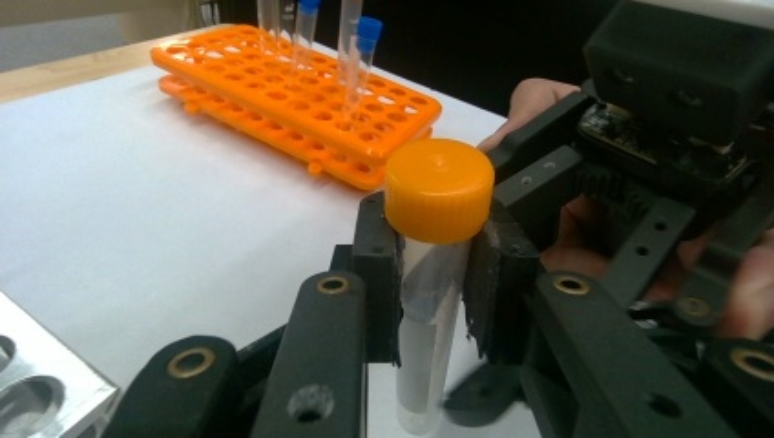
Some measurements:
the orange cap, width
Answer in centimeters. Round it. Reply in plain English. In reality, the orange cap is 2 cm wide.
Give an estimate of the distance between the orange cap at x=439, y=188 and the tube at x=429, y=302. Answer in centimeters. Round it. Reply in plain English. From the orange cap to the tube it is 3 cm.
